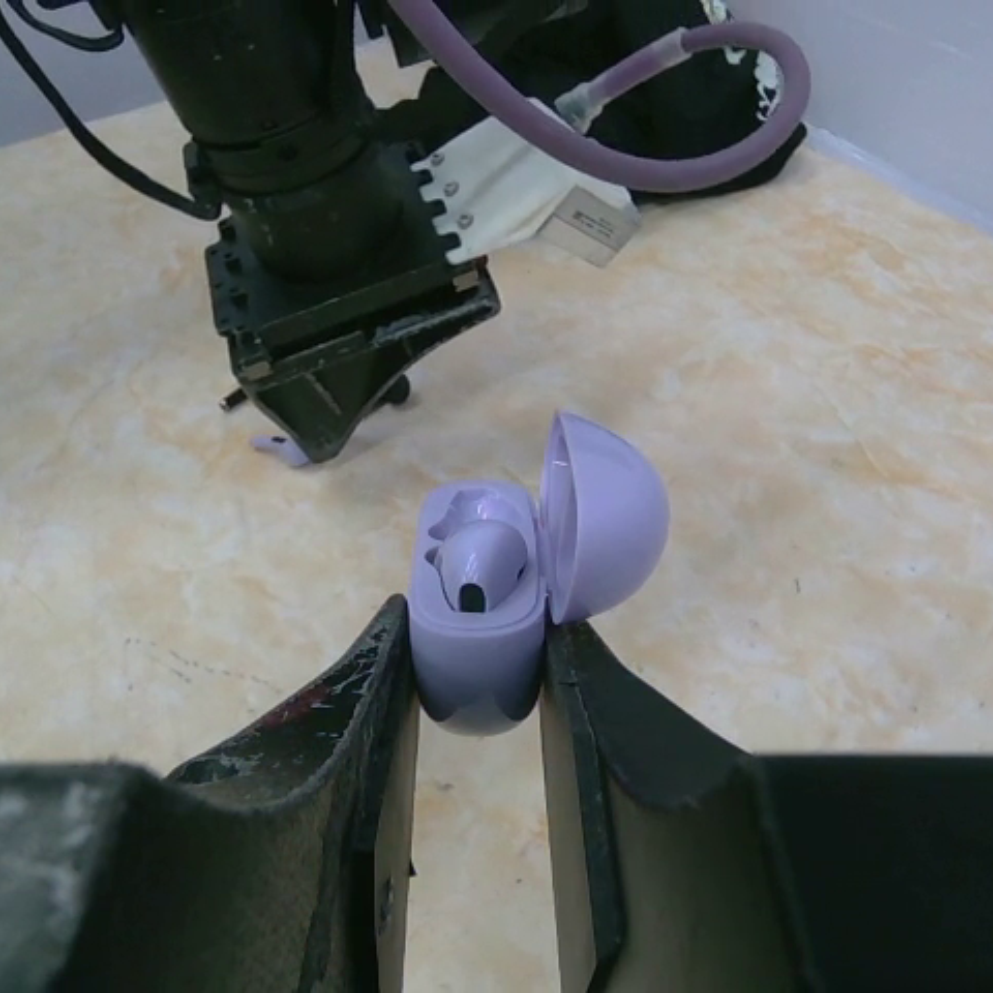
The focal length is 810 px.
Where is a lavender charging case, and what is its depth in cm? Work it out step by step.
Location: (507, 567)
Edges: (416, 676), (623, 440)
Span in the image = sqrt((623 - 416)^2 + (676 - 440)^2) = 314 px
Actual span ≈ 4.8 cm
Distance = focal length * actual span / span in the image = 810 * 4.8 / 314 = 12.4 cm
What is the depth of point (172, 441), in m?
0.391
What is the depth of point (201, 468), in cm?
38.1
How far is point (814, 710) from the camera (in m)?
0.317
